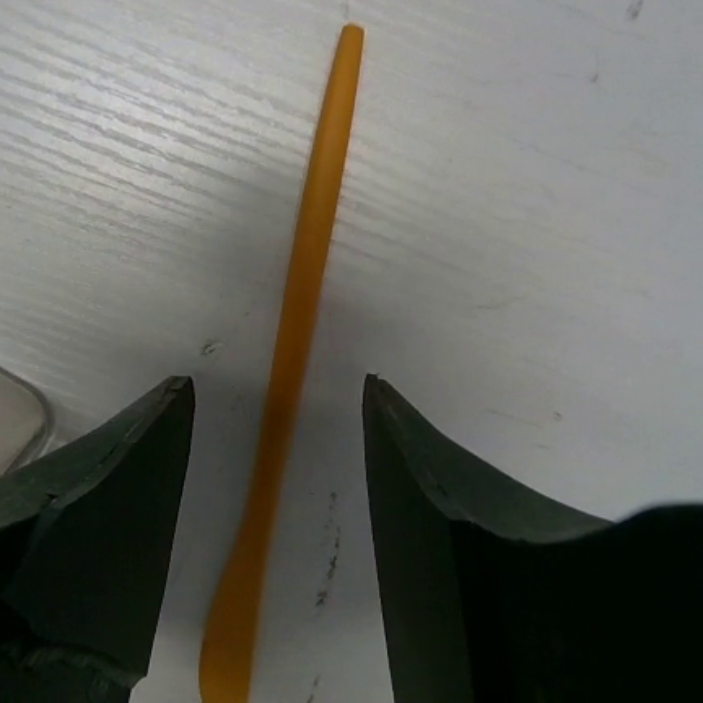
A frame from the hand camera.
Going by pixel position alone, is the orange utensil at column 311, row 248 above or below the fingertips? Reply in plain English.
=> In the image, the orange utensil at column 311, row 248 is above the fingertips.
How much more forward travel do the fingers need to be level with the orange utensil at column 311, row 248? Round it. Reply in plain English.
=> 0.03 m more.
